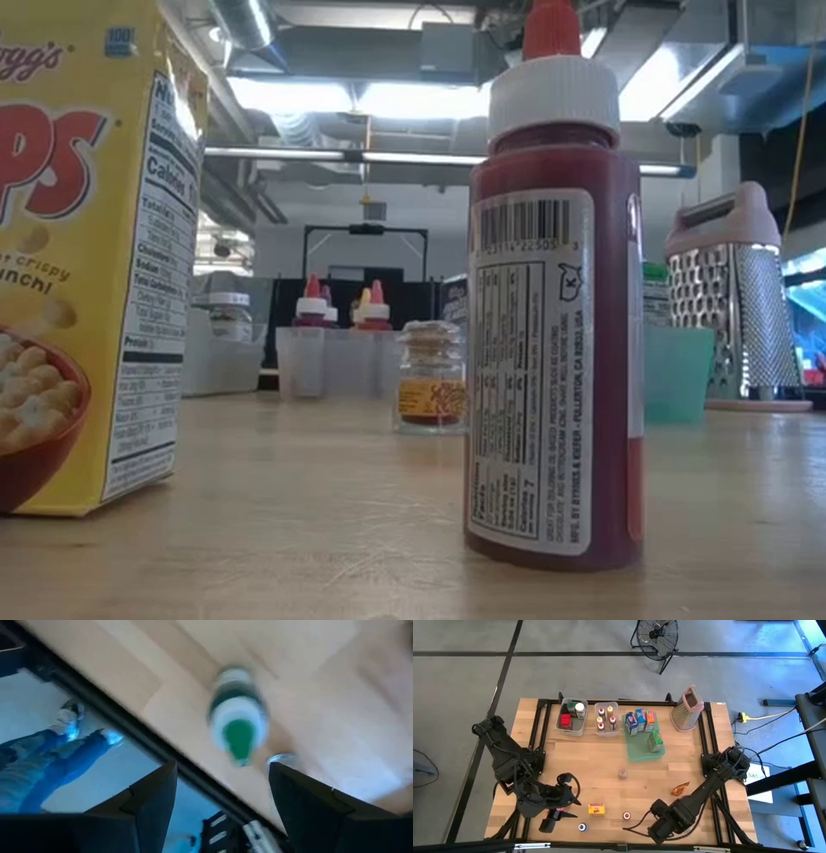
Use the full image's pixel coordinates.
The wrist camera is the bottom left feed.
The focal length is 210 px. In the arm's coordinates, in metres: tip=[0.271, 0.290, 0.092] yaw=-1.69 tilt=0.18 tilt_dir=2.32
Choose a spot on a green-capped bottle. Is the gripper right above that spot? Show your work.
Green-capped bottle: at (235, 723)
Spot straight below the gripper: (229, 703)
Gap right in the picture ≈ 0.003 m
Gap up in the picture ≈ 0.025 m, after correcting for the viewing angle (in raw pixels, the point is below the landing spot)
Picture right, in the arm's axes = (cos(yaw), sin(yaw)) = (cos(-1.69), sin(-1.69)) = (-0.119, -0.993)
Picture up, in the arm's axes = (-sin(yaw), cos(yaw)) = (0.993, -0.119)
Move = gap right × picture right + gap up × picture up = 0.003 × (-0.119, -0.993) + 0.025 × (0.993, -0.119) = (0.024, -0.006) m
New position = tip + move = (0.271, 0.290) + (0.024, -0.006) = (0.295, 0.284) m
Length of the move = √(0.024² + (-0.006)²) = 0.025 m
Lined up (within 0.02 m)? 0.025 ≥ 0.02, so no
